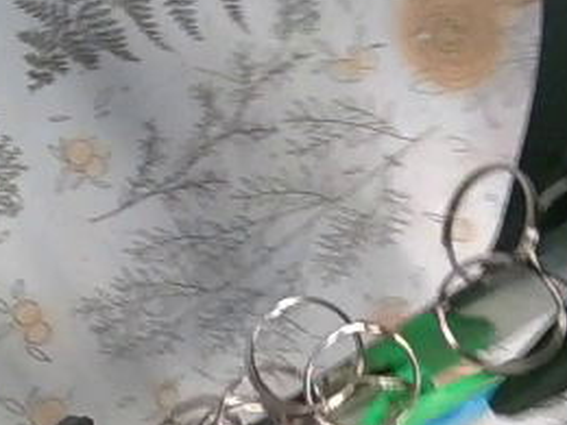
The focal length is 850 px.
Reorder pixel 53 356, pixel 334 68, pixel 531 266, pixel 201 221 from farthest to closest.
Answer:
pixel 334 68
pixel 201 221
pixel 53 356
pixel 531 266

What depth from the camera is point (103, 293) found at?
0.301 metres

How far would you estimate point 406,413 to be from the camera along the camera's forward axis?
170 mm

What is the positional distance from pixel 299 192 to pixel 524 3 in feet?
0.403

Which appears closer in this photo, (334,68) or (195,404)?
(195,404)

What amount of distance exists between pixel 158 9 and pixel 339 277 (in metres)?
0.120

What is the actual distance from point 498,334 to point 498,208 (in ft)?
0.636

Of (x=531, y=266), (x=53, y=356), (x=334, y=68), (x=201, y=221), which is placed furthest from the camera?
(x=334, y=68)

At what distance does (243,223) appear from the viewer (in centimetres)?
32.0

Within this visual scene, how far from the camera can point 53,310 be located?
0.296 meters

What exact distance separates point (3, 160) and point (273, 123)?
10.1 cm

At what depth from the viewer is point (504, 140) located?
1.162 feet

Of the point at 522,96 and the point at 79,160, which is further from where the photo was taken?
the point at 522,96

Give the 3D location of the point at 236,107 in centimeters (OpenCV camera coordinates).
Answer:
(-1.8, -3.8, 32.5)

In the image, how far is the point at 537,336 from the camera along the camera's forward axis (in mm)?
165

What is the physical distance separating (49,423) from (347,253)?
0.128 m

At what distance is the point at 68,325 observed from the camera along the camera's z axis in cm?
29.6

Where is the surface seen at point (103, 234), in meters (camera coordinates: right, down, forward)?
(-0.065, 0.008, 0.304)

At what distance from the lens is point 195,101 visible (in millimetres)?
321

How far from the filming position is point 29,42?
30.7 centimetres

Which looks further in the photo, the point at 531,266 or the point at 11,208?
the point at 11,208

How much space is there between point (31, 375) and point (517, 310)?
0.621ft

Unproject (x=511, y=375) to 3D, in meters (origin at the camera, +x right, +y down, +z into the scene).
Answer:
(0.047, 0.034, 0.180)
